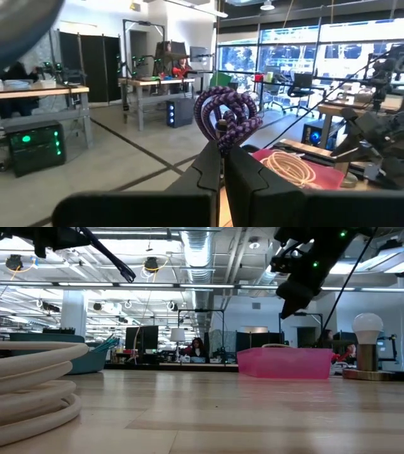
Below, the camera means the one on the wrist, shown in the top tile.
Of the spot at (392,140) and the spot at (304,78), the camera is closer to the spot at (392,140).
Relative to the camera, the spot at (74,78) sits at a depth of 2.85 m.
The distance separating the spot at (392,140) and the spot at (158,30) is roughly 5.44 m.
